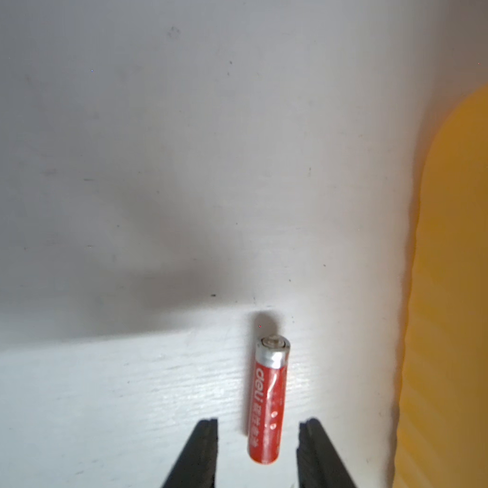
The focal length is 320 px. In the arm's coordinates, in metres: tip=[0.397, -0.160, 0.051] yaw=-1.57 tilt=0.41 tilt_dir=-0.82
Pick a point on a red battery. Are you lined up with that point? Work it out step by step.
Red battery: at (272, 349)
Going straight down, the gripper lands at: (234, 368)
Offset right in the picture ≈ 0.012 m
Offset up in the picture ≈ 0.011 m
Picture right, in the arm's axes = (cos(yaw), sin(yaw)) = (cos(-1.57), sin(-1.57)) = (0.001, -1.000)
Picture up, in the arm's axes = (-sin(yaw), cos(yaw)) = (1.000, 0.001)
Move = offset right × picture right + offset up × picture up = 0.012 × (0.001, -1.000) + 0.011 × (1.000, 0.001) = (0.011, -0.012) m
Goal = tip + move = (0.397, -0.160) + (0.011, -0.012) = (0.408, -0.172) m
Distance to move = √(0.011² + (-0.012)²) = 0.016 m
Lined up (within 0.02 m)? 0.016 < 0.02, so yes
